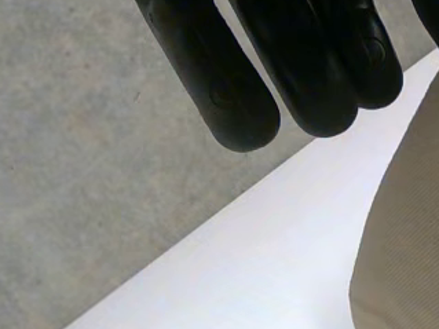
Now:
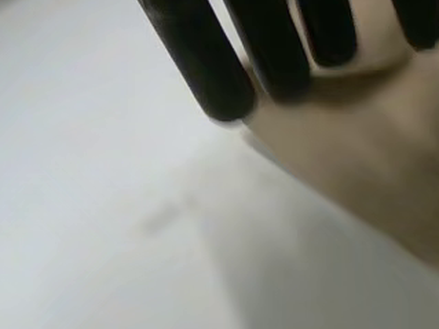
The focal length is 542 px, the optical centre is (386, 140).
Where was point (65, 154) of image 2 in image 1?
out of view
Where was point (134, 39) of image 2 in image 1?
out of view
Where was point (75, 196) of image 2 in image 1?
out of view
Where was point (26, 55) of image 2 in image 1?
out of view
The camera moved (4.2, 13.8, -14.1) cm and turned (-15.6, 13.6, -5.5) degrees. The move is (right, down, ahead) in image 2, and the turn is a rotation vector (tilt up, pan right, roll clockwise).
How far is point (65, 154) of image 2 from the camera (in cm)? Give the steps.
In image 1: out of view, so can't triangulate
Depth ≈ 32.9 cm
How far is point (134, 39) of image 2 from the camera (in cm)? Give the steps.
In image 1: out of view, so can't triangulate
Depth ≈ 41.9 cm
